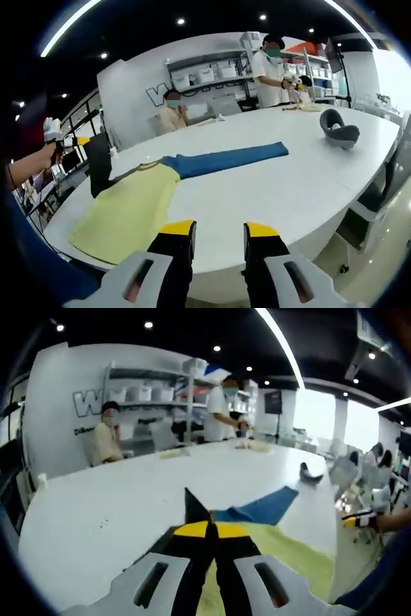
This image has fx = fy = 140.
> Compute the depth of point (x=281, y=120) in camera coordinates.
approx. 0.67 meters
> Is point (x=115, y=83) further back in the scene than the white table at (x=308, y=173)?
yes
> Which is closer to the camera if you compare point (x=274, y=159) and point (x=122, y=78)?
point (x=274, y=159)
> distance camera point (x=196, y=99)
approx. 2.70 meters
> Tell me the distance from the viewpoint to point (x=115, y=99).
approx. 2.27 meters
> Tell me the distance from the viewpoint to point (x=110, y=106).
approx. 2.29 meters
